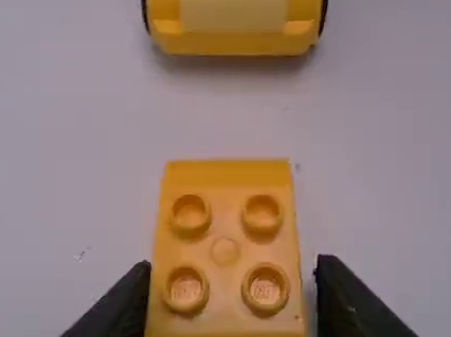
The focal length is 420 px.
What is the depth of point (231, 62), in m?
0.150
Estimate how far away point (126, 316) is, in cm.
7.0
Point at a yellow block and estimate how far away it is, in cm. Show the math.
Pixel: (224, 317)
Edge pixels: (152, 269), (299, 269)
Size in the image = 299 - 152 = 147 px
Actual size ≈ 3.1 cm
Depth = focal length × actual size / size in the image = 420 × 3.1 / 147 = 8.9 cm
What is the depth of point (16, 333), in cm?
10.0
